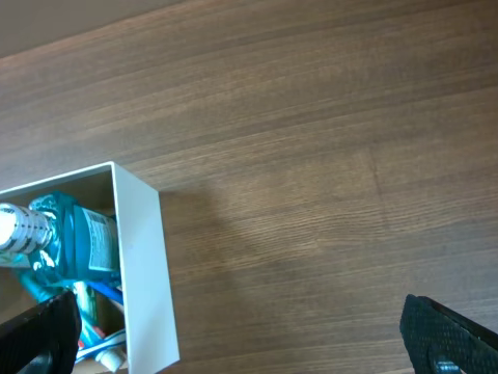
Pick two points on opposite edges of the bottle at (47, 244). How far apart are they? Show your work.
Real size ≈ 7.0 cm
Edges: (43, 195), (52, 285)
Size in pixels = sqrt((52 - 43)^2 + (285 - 195)^2) = 90 px
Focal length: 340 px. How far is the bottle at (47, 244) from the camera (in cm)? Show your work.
Distance from the camera = focal length * real size / size in pixels = 340 * 7.0 / 90 = 26.4 cm
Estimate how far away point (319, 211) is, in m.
0.36
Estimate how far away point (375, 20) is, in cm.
42.7
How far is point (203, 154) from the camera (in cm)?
40.8
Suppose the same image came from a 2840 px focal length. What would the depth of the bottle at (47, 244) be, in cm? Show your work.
Distance from the camera = focal length * real size / size in pixels = 2840 * 7.0 / 90 = 220.9 cm
